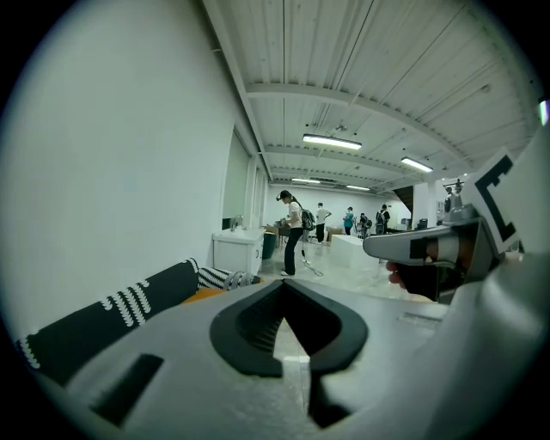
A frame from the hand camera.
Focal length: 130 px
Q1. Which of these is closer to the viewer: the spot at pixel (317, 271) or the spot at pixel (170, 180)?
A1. spot at pixel (170, 180)

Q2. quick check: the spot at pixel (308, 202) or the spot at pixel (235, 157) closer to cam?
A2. spot at pixel (235, 157)

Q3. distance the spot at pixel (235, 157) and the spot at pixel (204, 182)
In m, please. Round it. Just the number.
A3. 1.3

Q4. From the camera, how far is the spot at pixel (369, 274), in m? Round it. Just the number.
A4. 2.2

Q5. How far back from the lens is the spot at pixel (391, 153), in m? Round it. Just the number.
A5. 2.4

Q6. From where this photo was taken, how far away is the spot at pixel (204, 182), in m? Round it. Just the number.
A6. 1.1

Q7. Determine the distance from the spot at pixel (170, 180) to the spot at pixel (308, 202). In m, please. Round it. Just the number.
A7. 3.9

